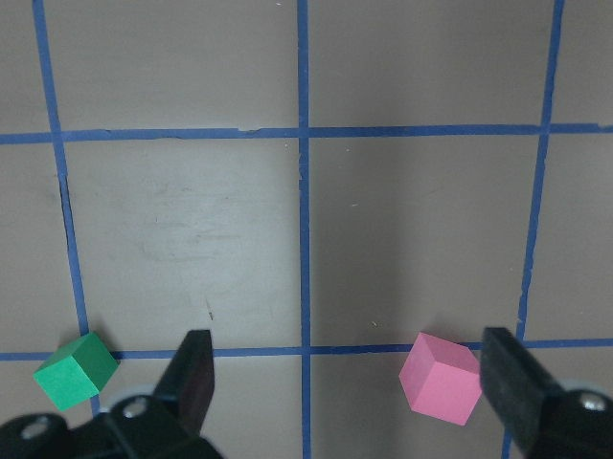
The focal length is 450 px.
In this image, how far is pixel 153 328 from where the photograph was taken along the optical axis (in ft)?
1.59

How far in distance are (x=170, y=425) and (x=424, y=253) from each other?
406mm

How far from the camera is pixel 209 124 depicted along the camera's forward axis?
0.43 metres

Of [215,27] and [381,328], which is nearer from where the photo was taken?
[215,27]

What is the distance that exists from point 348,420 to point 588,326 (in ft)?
0.95

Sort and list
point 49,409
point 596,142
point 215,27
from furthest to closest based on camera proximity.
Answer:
point 49,409 → point 596,142 → point 215,27

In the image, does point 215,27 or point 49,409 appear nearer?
point 215,27

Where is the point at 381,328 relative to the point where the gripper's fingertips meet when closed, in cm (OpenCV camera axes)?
(6.2, 7.2, 33.2)

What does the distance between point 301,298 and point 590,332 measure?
1.074 ft

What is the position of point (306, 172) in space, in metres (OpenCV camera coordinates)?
(-0.008, -0.055, 0.446)

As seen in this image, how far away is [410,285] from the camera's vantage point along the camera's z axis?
0.48 m

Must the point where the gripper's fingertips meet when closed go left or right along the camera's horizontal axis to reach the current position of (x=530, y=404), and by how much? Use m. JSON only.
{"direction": "right", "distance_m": 0.042}

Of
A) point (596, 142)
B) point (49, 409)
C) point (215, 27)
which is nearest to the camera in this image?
point (215, 27)

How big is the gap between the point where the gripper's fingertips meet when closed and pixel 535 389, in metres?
0.07

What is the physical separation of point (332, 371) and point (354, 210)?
18.6 cm

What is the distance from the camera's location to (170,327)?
0.48 metres

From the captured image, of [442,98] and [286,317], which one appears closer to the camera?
[442,98]

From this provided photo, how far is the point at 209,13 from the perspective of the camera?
1.337 ft

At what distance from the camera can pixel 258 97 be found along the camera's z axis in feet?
1.40

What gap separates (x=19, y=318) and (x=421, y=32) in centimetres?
50.3

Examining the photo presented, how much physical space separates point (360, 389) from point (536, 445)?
45.2 cm

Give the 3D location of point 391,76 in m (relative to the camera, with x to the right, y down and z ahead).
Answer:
(0.073, -0.144, 0.426)

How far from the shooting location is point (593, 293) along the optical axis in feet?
1.61

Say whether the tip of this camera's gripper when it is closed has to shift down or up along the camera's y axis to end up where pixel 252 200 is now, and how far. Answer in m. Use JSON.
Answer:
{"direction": "up", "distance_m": 0.066}

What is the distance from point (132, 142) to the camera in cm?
43.4

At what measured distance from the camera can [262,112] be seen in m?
0.43

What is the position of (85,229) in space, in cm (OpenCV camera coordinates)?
(-23.2, 0.2, 45.4)
